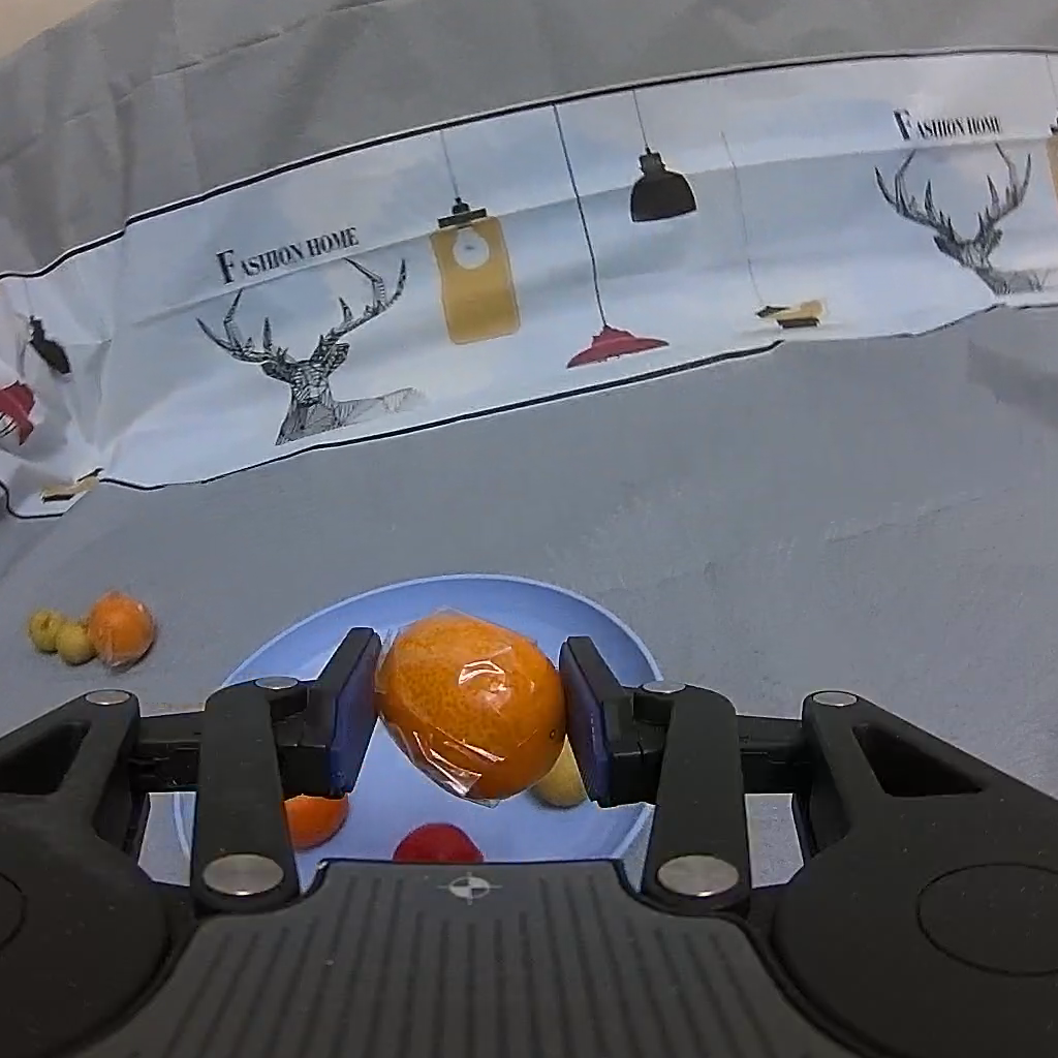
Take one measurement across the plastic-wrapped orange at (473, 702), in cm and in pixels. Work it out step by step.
Actual size: about 2.9 cm
Opposite edges: (426, 773), (520, 634)
Size in the image = sqrt((520 - 426)^2 + (773 - 634)^2) = 168 px
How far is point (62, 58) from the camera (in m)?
0.600
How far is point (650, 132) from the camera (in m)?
0.598
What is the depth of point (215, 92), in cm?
59.7
